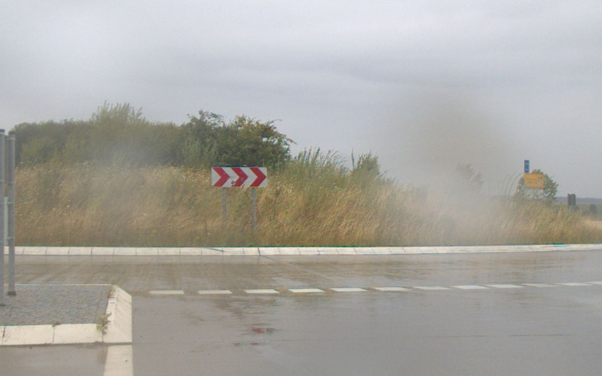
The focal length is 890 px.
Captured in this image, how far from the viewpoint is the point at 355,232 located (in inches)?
940

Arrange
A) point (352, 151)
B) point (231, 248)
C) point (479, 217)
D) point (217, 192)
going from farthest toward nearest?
point (352, 151)
point (479, 217)
point (217, 192)
point (231, 248)

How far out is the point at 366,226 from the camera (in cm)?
2412

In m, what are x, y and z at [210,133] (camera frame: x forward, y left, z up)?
(41.38, 4.20, 2.41)

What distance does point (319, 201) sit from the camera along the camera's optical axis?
2641 centimetres

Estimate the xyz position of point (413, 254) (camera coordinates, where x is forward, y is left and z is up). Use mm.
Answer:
(22921, -2906, -1627)

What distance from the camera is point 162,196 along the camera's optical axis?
966 inches

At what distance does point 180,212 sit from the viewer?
24173mm

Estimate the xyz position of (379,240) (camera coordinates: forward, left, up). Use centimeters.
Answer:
(2388, -211, -134)

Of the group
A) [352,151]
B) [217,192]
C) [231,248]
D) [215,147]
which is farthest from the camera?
[352,151]

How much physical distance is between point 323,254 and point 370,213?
16.4 ft

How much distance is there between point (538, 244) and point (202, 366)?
1908 centimetres

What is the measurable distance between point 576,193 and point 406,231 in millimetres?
19123

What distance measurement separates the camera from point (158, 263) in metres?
21.1

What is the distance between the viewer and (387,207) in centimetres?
2774

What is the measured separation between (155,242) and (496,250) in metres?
9.25

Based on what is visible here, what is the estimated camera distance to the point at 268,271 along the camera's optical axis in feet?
79.7

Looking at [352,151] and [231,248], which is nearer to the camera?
[231,248]

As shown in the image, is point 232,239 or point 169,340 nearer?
point 169,340

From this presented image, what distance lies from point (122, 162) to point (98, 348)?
2366 cm

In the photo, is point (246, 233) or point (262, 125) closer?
point (246, 233)

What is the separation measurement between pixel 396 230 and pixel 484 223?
183 inches

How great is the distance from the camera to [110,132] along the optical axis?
38050 mm
